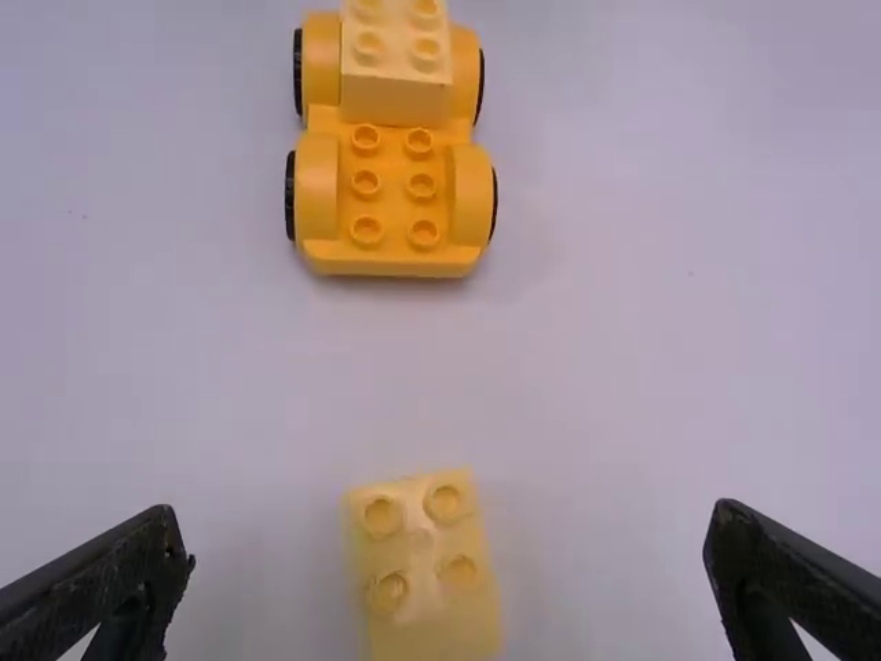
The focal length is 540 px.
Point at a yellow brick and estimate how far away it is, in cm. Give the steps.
Location: (395, 61)
Edge pixels: (342, 63), (452, 63)
Span in the image = 452 - 342 = 110 px
Physical span ~ 3.2 cm
Depth = focal length * physical span / span in the image = 540 * 3.2 / 110 = 15.7 cm
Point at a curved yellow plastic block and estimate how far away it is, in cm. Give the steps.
Location: (427, 595)
Edge pixels: (355, 583), (489, 561)
Span in the image = sqrt((489 - 355)**2 + (583 - 561)**2) = 136 px
Physical span ~ 3.2 cm
Depth = focal length * physical span / span in the image = 540 * 3.2 / 136 = 12.7 cm
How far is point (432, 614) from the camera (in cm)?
12.4
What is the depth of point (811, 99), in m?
0.240
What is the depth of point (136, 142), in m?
0.174
